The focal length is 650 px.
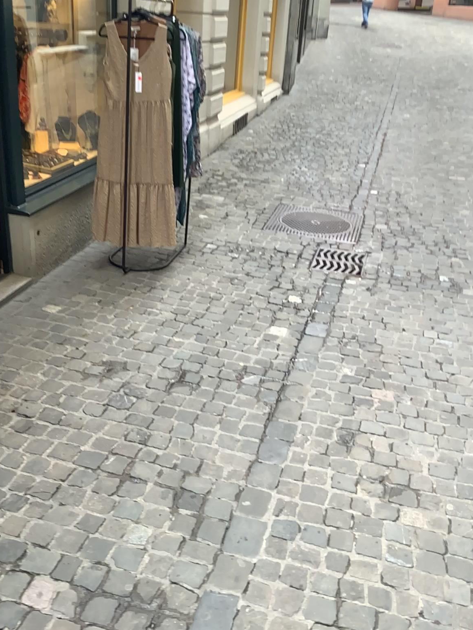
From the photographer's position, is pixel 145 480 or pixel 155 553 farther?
pixel 145 480

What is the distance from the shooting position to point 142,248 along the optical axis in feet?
14.0

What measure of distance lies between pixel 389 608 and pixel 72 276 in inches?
115

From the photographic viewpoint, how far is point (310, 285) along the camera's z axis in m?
4.32

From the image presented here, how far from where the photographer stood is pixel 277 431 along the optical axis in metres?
2.84

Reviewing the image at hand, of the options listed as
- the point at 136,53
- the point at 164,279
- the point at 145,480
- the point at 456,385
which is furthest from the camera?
the point at 164,279

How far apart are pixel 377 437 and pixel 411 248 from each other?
2.41 metres

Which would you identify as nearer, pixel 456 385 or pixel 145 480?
pixel 145 480

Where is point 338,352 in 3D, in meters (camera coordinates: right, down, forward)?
(0.55, 0.20, 3.55)

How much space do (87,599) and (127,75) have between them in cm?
297

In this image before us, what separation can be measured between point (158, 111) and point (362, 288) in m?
1.76

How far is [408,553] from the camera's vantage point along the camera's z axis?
222cm

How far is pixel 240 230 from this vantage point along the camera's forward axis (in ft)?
16.1

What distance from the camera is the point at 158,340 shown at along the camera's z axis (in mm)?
3474

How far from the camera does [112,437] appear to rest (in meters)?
2.68

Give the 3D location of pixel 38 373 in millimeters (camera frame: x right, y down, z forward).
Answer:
(-942, 280, 3086)

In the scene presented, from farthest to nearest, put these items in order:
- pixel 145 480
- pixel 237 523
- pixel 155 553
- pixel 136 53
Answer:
pixel 136 53
pixel 145 480
pixel 237 523
pixel 155 553

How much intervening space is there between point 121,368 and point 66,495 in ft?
3.08

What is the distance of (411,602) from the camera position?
2.04m

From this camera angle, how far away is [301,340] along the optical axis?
11.9 ft

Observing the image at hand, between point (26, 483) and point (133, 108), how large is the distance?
245 centimetres

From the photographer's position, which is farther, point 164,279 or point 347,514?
point 164,279

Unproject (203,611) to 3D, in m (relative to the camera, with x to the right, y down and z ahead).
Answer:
(-0.10, 0.87, 1.93)
